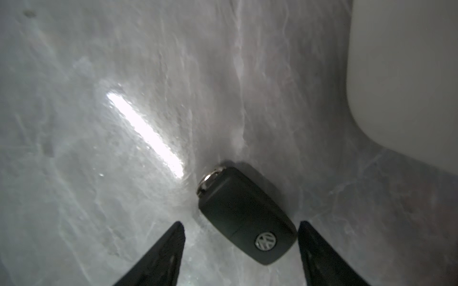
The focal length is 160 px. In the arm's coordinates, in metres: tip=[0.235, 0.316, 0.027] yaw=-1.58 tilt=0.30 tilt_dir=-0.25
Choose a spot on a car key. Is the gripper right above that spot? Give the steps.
Car key: at (245, 215)
Going straight down, the gripper lands at: (235, 231)
Offset right in the picture: about 0.006 m
Offset up in the picture: about 0.010 m
Picture right, in the arm's axes = (cos(yaw), sin(yaw)) = (cos(-1.58), sin(-1.58)) = (-0.009, -1.000)
Picture up, in the arm's axes = (-sin(yaw), cos(yaw)) = (1.000, -0.009)
Move = offset right * picture right + offset up * picture up = 0.006 * (-0.009, -1.000) + 0.010 * (1.000, -0.009) = (0.010, -0.006) m
Goal = tip + move = (0.235, 0.316) + (0.010, -0.006) = (0.245, 0.310) m
Distance to move = sqrt(0.010^2 + (-0.006)^2) = 0.012 m
Lined up (within 0.02 m)? 0.012 < 0.02, so yes
